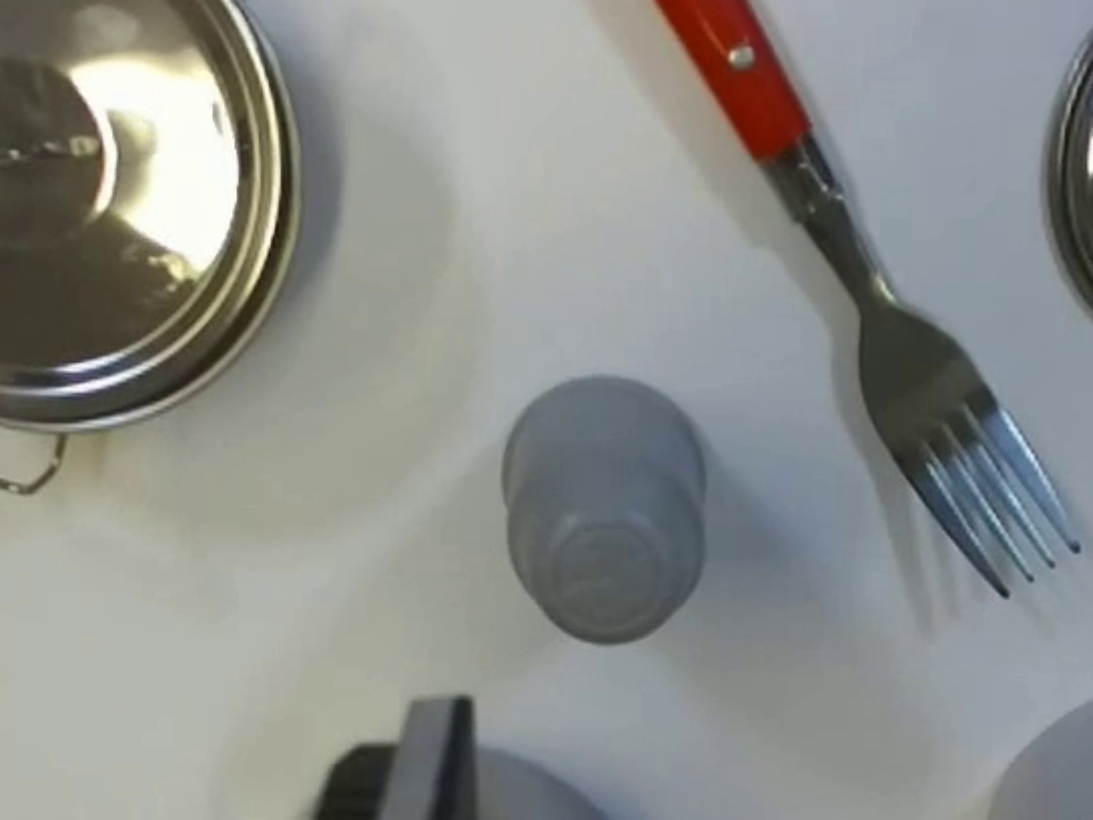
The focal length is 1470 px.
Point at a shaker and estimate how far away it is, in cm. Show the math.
Pixel: (604, 464)
Edge pixels: (508, 511), (700, 511)
Apparent size = 700 - 508 = 192 px
Physical size ~ 3.5 cm
Depth = focal length * physical size / apparent size = 1470 * 3.5 / 192 = 26.8 cm
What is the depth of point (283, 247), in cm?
28.0
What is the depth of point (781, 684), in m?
0.339
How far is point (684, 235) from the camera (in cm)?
30.8
